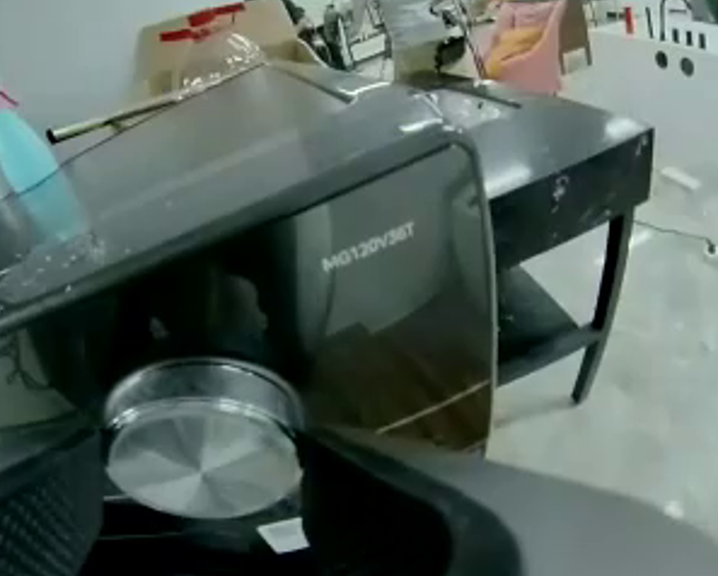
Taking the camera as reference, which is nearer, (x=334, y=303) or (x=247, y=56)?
(x=334, y=303)

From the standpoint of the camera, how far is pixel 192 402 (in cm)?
8.7

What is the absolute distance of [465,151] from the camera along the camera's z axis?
0.317 ft

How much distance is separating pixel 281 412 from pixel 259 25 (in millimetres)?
1409

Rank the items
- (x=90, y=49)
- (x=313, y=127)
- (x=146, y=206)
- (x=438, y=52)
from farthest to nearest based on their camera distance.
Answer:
(x=438, y=52) > (x=90, y=49) > (x=313, y=127) > (x=146, y=206)

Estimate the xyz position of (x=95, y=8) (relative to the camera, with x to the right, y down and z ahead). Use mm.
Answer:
(-888, -1074, 877)

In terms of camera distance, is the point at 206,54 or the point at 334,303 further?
the point at 206,54

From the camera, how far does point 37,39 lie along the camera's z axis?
0.814 meters

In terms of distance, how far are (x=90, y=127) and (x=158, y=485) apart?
820mm

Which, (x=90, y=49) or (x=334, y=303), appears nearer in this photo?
(x=334, y=303)

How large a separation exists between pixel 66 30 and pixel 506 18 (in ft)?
9.554

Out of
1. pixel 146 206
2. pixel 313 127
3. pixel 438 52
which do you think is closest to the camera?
pixel 146 206

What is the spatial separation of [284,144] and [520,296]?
1.066 metres

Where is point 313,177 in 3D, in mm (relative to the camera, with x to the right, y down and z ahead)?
(-10, -27, 89)

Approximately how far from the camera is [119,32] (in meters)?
0.976

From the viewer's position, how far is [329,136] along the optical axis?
109mm

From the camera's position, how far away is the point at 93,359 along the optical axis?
8.6 cm

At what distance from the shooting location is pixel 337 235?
0.306 ft

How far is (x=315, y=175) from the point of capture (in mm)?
89

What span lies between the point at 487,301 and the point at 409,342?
28 millimetres

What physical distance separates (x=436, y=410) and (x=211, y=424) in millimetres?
87

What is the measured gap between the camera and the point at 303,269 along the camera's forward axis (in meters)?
0.095

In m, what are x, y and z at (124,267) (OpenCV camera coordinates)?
(-0.058, -0.004, 0.079)
